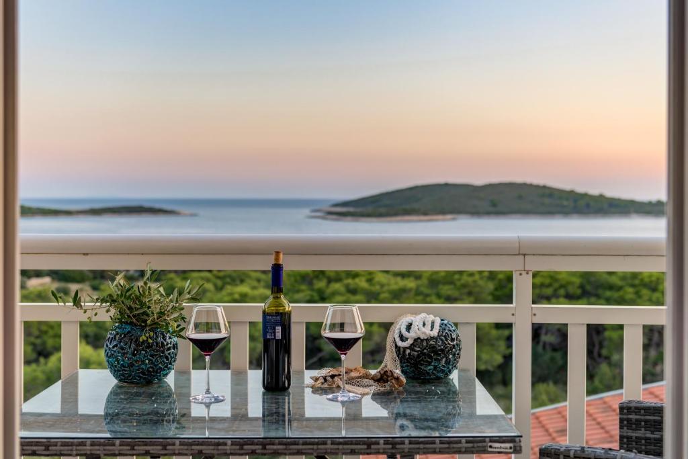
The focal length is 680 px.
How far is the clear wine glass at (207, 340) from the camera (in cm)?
148.1
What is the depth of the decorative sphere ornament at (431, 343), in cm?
159.4
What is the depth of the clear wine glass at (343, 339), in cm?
150.4
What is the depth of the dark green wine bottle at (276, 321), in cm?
150.9
